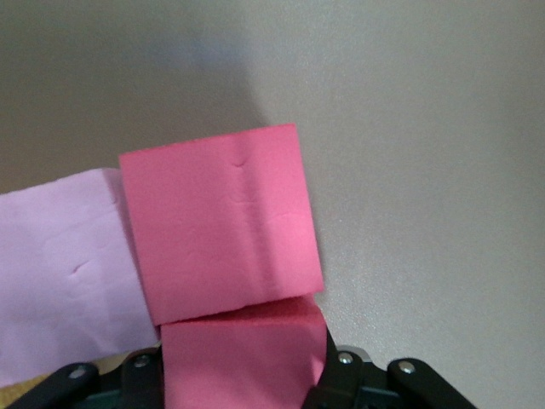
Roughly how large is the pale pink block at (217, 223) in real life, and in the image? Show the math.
True size ≈ 6.0 cm
Edge pixels: (135, 240), (309, 206)
Size in the image = √((309 − 135)² + (240 − 206)²) = 177 px
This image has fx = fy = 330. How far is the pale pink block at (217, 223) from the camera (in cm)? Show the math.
Distance = focal length × true size / size in the image = 330 × 6.0 / 177 = 11.2 cm
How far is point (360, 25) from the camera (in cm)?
17.0
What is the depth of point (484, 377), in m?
0.18
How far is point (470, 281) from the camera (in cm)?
17.9
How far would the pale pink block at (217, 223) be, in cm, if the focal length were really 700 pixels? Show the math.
Distance = focal length × true size / size in the image = 700 × 6.0 / 177 = 23.7 cm
